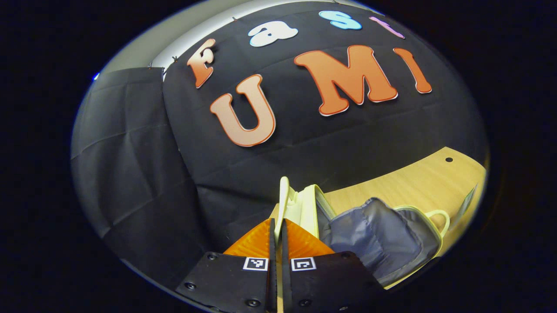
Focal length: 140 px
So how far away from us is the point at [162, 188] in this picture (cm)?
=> 46.9 centimeters.
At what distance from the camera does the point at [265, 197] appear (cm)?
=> 72.5 centimeters.
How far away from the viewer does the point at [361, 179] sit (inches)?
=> 23.1 inches.
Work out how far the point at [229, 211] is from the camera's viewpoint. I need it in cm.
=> 70.0 centimeters.
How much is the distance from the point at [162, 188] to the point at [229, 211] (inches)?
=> 16.0 inches.
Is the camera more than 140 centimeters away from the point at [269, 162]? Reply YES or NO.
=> NO.
